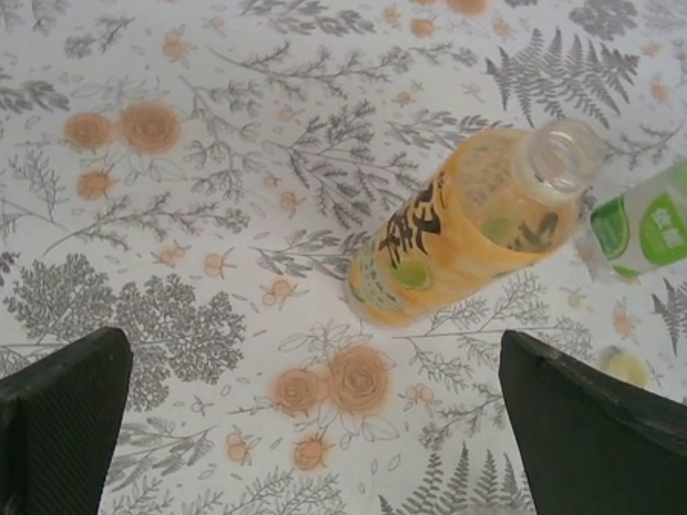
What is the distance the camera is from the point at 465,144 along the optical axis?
26.4cm

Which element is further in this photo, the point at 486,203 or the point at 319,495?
the point at 319,495

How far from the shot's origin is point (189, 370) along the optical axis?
367 mm

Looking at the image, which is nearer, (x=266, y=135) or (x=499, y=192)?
(x=499, y=192)

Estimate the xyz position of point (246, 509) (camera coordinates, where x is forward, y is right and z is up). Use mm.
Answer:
(353, -58, -151)

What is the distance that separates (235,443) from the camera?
36.2 cm

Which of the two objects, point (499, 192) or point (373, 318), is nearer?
point (499, 192)

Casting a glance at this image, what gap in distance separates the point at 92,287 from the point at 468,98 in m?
0.319

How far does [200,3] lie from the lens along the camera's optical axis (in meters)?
0.446

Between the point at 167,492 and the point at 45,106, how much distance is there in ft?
0.860

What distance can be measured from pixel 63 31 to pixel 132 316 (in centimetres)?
21.0

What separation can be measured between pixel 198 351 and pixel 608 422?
1.005ft

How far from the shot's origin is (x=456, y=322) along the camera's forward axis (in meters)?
0.428

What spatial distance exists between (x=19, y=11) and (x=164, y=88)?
0.113 meters

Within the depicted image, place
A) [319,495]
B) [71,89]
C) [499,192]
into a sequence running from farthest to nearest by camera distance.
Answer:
[71,89] > [319,495] > [499,192]

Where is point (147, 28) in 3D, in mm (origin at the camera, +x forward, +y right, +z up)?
(427, -142, 166)

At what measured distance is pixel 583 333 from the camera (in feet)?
1.489

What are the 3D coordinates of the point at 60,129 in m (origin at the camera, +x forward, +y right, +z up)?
(0.388, -0.188, 0.085)

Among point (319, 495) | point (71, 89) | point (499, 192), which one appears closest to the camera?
point (499, 192)

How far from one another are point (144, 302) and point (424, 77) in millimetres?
278

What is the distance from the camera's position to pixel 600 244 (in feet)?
1.480

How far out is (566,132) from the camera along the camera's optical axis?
8.92 inches

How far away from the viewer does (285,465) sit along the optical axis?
1.205 feet
